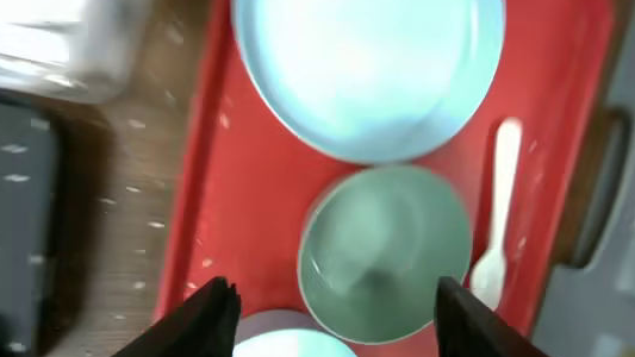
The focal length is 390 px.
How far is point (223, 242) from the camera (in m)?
0.258
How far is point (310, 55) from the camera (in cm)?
25.3
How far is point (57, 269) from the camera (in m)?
0.233
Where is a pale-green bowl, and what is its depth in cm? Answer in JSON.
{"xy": [384, 256], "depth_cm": 29.1}
